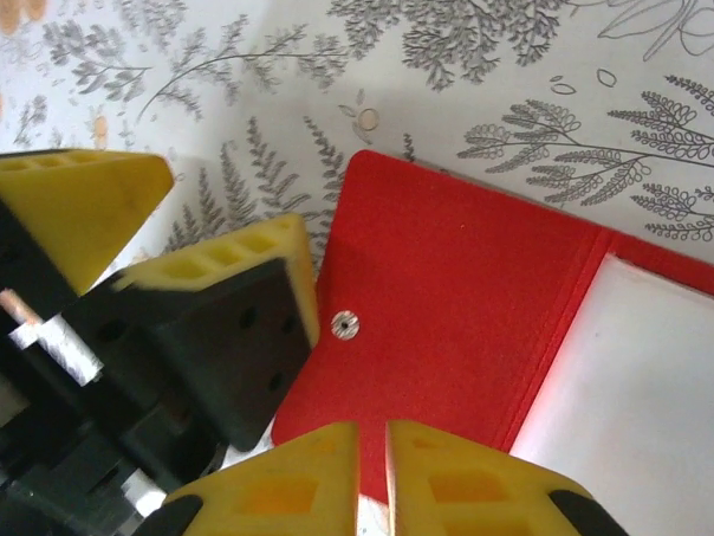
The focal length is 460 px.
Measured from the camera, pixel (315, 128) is 6.7 inches away.
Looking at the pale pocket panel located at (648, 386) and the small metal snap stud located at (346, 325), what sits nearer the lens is the pale pocket panel.
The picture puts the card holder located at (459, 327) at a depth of 5.4 inches.
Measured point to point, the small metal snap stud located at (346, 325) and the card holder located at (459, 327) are 1.5 inches apart.
